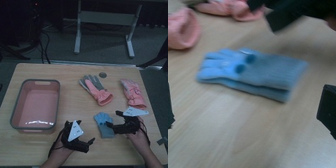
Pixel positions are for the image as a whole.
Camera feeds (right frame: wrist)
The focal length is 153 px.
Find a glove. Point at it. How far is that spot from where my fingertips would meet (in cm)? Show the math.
Where the fingertips would meet: pixel (243, 94), depth ≈ 11.4 cm
Glove: pixel (253, 73), depth ≈ 18.4 cm
Forward = object depth - fingertip depth = 18.4 - 11.4 = 7.0 cm
Right of the fingertips ≈ 1.9 cm
Down from the fingertips ≈ -2.0 cm
Total distance = sqrt(forward^2 + right^2 + down^2) = sqrt(7.0^2 + 1.9^2 + (-2.0)^2) = 7.5 cm
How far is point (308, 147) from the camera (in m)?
0.143
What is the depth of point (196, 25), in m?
0.297
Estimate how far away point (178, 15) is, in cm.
25.2
